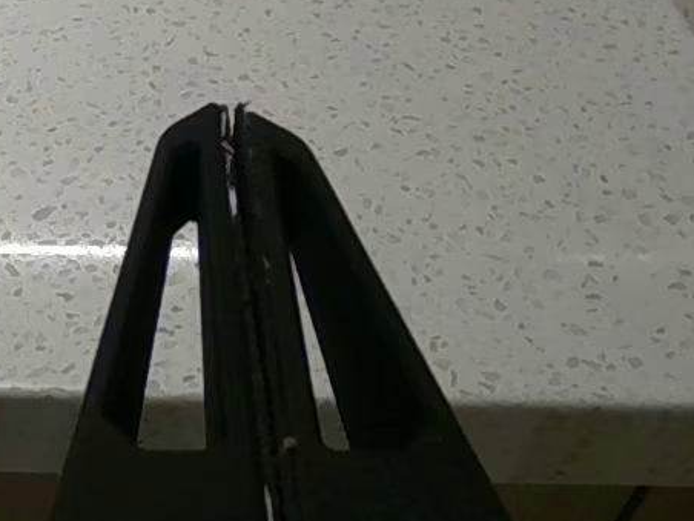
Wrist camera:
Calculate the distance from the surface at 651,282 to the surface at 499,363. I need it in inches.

My estimate is 2.1 in.

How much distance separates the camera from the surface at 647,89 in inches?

13.3 in or so.

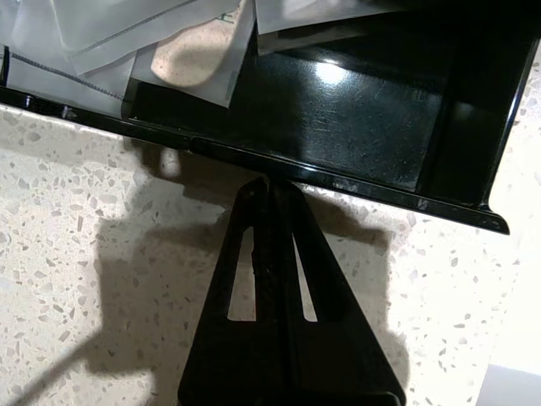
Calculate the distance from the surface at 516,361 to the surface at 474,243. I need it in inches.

My estimate is 7.4 in.

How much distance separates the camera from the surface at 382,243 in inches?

6.6 in or so.

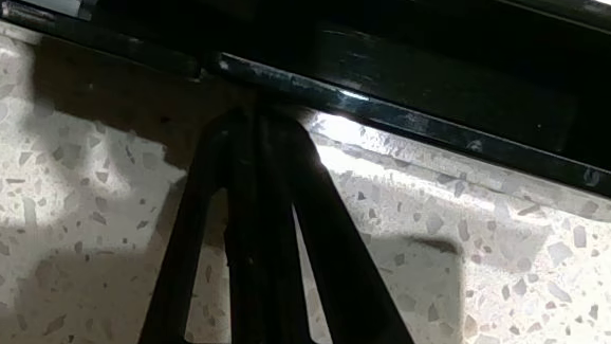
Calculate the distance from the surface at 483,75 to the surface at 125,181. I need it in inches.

My estimate is 3.3 in.

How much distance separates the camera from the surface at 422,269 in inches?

6.6 in or so.

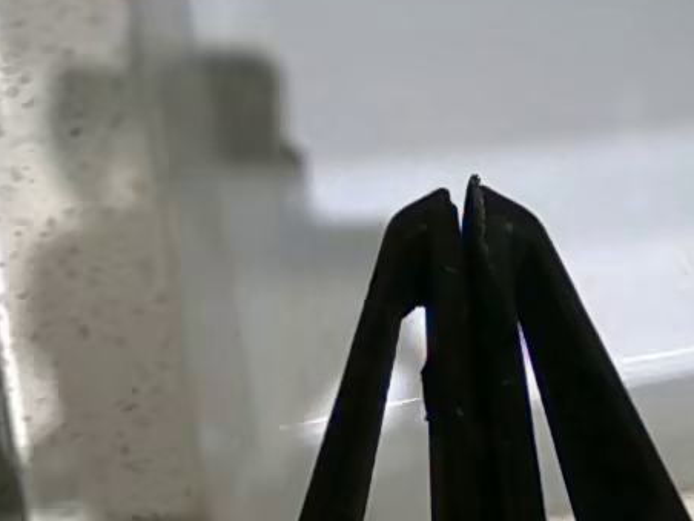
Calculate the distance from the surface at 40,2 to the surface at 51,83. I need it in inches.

My estimate is 0.9 in.

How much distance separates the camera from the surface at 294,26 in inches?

15.6 in or so.

